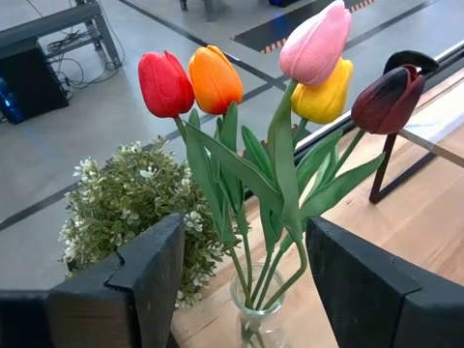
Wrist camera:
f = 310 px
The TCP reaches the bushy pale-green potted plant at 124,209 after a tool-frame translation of 9 centimetres left, 6 centimetres down and 14 centimetres forward.
